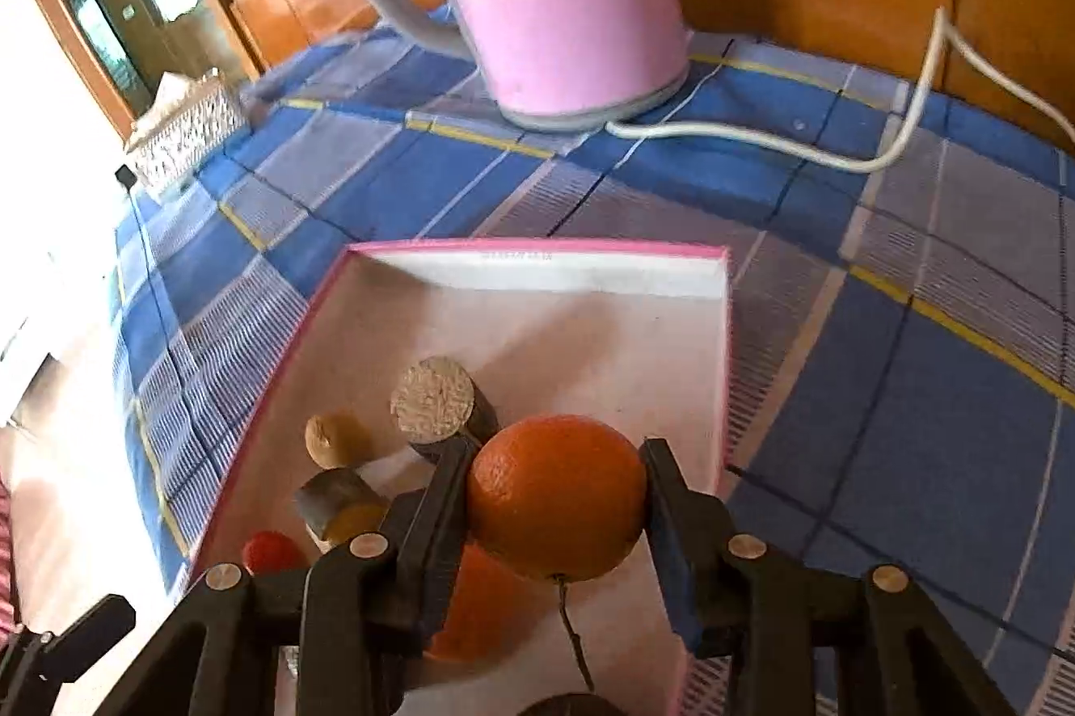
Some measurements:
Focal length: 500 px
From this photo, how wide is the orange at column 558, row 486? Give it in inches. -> About 1.5 inches
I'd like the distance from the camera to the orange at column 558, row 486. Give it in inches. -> About 3.7 inches
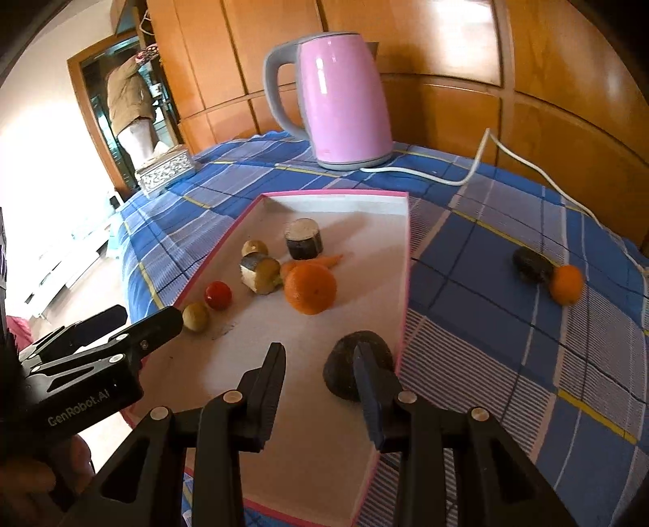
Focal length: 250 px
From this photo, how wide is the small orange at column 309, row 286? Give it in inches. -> About 1.5 inches
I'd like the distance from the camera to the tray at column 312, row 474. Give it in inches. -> About 4.6 inches
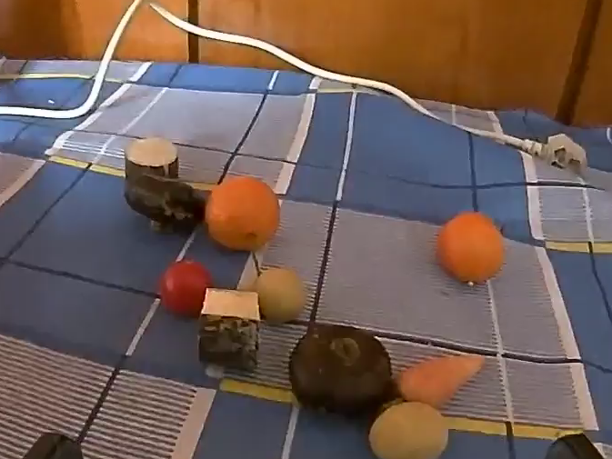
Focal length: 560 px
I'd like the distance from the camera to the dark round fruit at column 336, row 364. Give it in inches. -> About 8.7 inches
